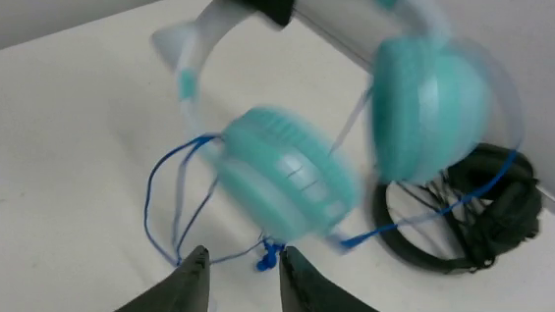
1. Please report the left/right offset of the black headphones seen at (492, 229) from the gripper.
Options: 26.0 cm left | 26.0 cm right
26.0 cm right
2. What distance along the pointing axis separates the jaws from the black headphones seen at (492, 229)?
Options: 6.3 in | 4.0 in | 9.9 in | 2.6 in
6.3 in
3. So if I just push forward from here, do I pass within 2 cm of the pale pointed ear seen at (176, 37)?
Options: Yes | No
No
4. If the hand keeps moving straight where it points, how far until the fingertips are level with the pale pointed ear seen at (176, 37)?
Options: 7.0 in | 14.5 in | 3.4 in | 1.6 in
7.0 in
